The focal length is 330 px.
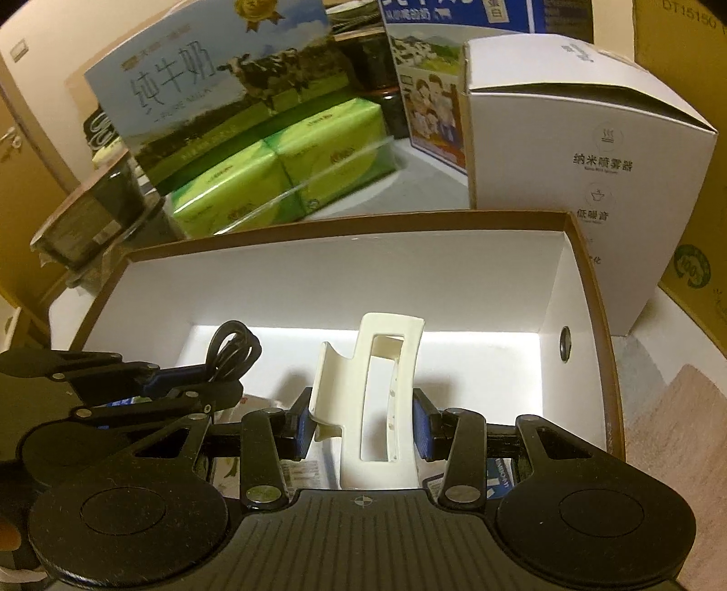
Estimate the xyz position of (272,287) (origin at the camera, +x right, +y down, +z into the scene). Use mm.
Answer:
(-67, -20, 246)

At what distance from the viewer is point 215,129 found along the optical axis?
0.323 metres

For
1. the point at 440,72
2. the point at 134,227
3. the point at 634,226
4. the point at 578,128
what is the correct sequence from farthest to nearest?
the point at 134,227 > the point at 440,72 > the point at 634,226 > the point at 578,128

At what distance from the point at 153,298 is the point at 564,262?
333mm

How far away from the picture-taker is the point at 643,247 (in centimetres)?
14.4

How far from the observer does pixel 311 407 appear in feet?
0.388

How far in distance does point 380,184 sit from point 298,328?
0.705ft

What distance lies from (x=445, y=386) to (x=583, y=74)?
8.35 inches

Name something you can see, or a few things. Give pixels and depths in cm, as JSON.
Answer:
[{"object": "white sprayer box", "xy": [586, 173], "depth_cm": 12.6}]

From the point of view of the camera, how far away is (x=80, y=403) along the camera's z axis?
0.106m

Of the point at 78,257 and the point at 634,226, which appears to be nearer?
the point at 634,226

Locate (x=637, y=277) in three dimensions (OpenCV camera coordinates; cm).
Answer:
(17.3, -2.3, 16.2)

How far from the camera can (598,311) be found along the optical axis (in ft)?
0.387

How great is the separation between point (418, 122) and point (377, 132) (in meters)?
0.067

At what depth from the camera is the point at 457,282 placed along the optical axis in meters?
0.203

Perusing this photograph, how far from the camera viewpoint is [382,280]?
0.216 m

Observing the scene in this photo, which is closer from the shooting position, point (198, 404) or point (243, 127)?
point (198, 404)

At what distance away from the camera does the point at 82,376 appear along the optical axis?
13.0 cm
